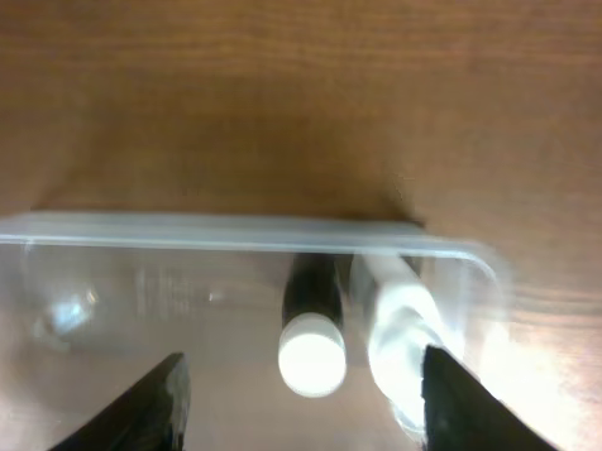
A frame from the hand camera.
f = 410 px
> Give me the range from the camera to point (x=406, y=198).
~0.28 m
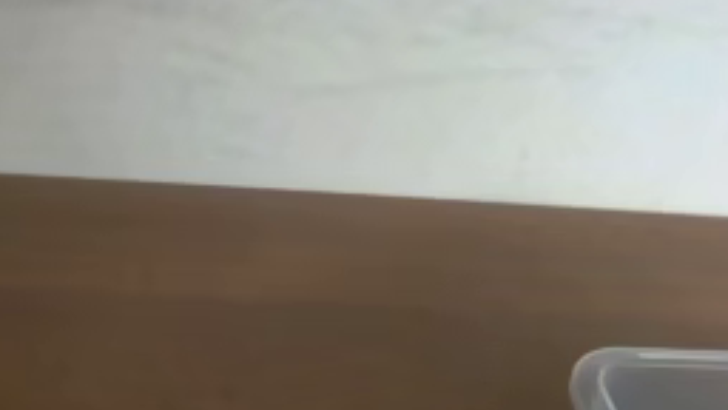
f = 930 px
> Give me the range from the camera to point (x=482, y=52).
~0.61 m
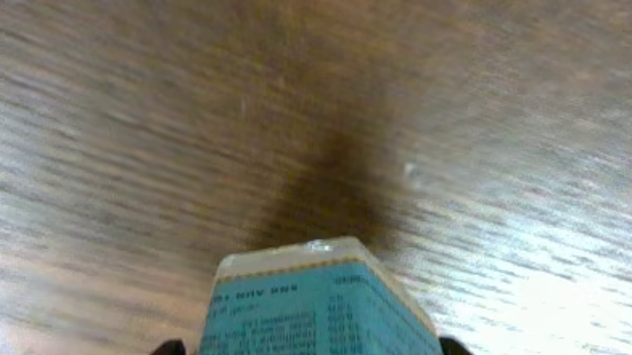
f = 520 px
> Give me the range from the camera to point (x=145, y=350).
~0.12 m
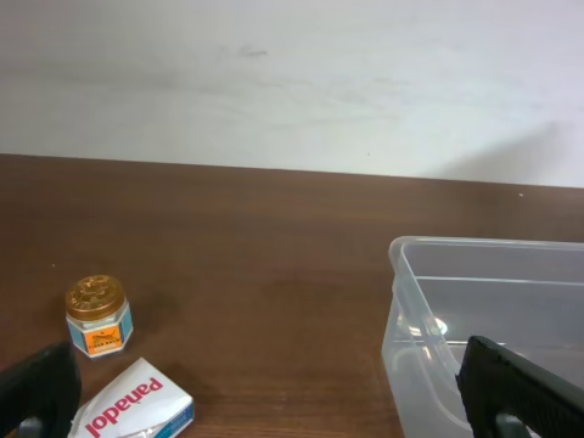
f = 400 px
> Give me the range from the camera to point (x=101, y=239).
~0.42 m
